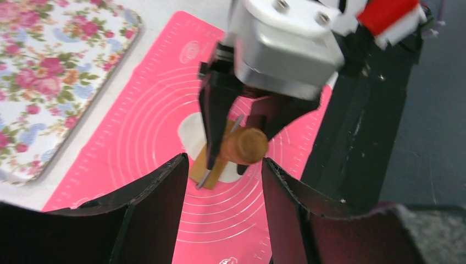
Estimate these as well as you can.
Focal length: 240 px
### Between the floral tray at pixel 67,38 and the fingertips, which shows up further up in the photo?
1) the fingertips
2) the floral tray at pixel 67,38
2

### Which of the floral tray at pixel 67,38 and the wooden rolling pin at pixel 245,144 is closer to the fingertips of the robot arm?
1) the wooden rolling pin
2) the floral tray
1

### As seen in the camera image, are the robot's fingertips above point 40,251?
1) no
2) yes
2

